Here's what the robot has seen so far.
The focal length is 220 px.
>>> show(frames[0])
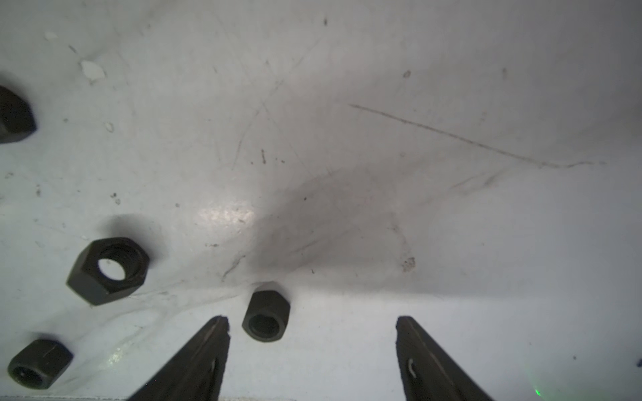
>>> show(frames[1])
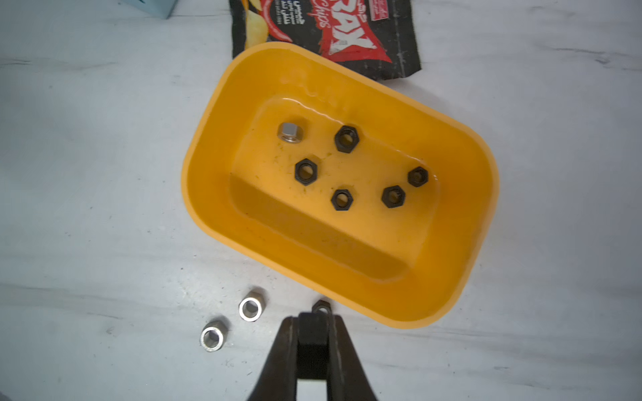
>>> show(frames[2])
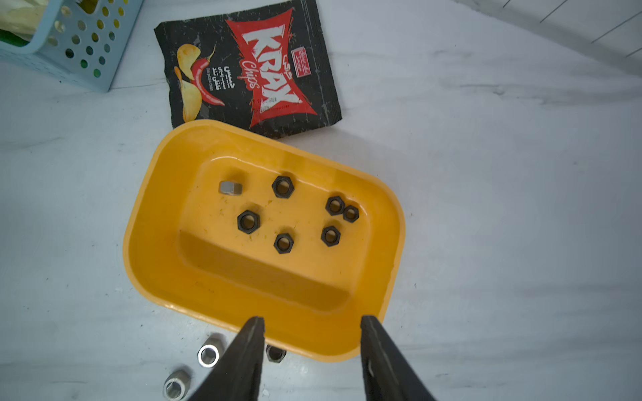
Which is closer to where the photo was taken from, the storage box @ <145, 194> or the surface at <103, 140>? The nearer one is the storage box @ <145, 194>.
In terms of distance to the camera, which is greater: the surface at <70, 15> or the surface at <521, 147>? The surface at <521, 147>, it's more distant.
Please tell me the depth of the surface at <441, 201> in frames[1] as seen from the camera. 9.4 inches, roughly.
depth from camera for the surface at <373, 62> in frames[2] Somewhere near 11.5 inches.
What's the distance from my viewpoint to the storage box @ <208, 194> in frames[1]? Estimated at 8.3 inches.
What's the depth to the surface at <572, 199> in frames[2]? Roughly 11.2 inches.
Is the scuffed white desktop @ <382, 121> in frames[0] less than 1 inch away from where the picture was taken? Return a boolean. false
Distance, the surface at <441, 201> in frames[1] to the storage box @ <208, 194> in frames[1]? Just about 9.3 inches.
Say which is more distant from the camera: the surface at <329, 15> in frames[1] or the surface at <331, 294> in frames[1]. That would be the surface at <329, 15> in frames[1].
